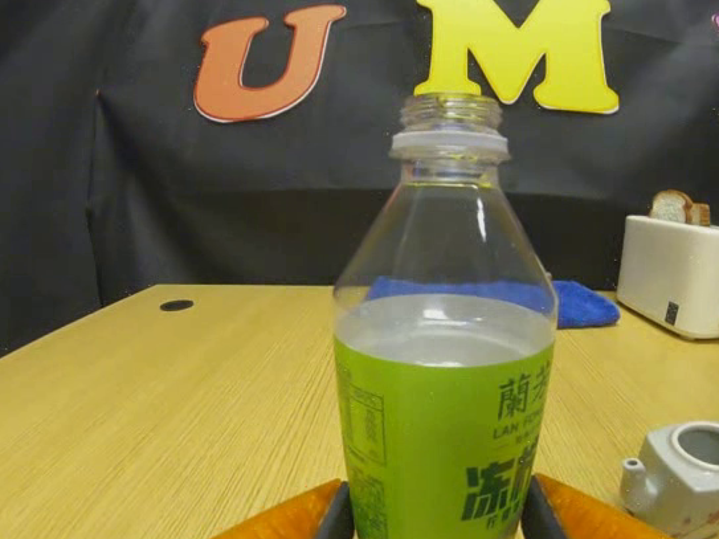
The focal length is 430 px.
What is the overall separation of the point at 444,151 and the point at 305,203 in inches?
23.80

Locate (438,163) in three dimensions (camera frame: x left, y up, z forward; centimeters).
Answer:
(-1.8, 3.0, 9.9)

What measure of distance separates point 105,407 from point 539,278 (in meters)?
0.343

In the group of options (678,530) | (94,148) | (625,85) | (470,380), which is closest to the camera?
(470,380)

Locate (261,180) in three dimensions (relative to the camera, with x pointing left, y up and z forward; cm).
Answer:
(16.8, 17.1, 69.0)

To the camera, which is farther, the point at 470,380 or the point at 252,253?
the point at 252,253

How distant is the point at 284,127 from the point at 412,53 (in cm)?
25.3

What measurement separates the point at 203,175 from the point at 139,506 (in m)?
0.644

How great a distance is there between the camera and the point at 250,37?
0.679m

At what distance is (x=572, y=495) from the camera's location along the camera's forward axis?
0.337ft

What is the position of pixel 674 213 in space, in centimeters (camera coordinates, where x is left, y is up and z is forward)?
(-42.7, 10.3, 46.4)

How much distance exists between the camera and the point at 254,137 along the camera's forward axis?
685 mm

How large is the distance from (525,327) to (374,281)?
0.037m

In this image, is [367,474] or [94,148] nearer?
[367,474]

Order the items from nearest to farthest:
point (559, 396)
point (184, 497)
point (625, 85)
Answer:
point (184, 497) < point (559, 396) < point (625, 85)

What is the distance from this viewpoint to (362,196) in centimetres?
66.4

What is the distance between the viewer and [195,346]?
434 millimetres

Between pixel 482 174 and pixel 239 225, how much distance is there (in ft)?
2.175

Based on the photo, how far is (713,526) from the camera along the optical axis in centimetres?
10.3

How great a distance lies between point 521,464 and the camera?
0.312 ft

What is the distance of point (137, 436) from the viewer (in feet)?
0.822

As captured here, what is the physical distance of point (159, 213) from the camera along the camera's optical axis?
744mm

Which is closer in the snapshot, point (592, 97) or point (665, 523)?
point (665, 523)
